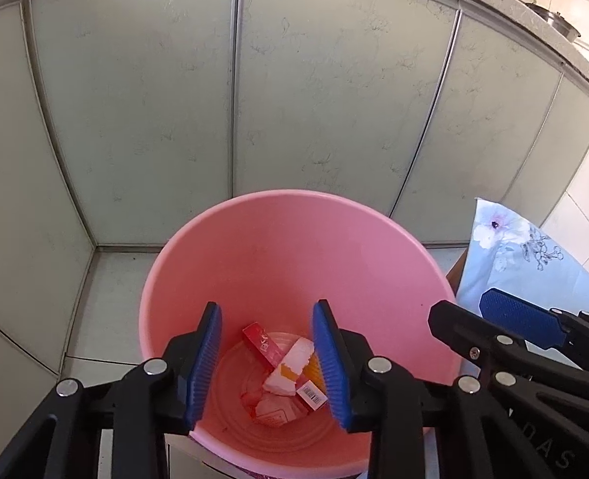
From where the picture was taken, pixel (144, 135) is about 49.9 centimeters away.
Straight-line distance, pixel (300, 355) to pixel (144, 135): 46.9 centimeters.
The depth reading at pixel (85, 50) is 34.6 centimeters.
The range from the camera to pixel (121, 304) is 64.3 centimeters.
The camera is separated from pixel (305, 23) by 39.7 centimeters.
